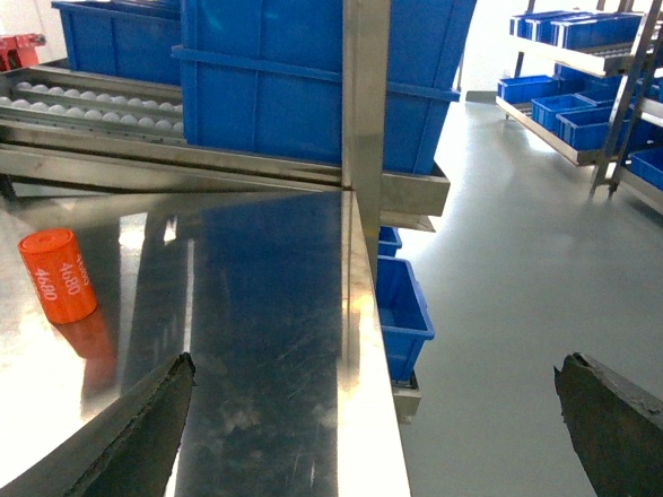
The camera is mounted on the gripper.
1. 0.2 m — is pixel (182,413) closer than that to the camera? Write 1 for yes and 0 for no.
1
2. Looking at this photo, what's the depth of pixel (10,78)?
The z-distance from the camera to pixel (10,78) is 1.045 m.
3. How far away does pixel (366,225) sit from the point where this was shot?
Seen from the camera, pixel (366,225) lies at a depth of 0.786 m.
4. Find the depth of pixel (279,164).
Looking through the camera, pixel (279,164) is about 0.778 m away.
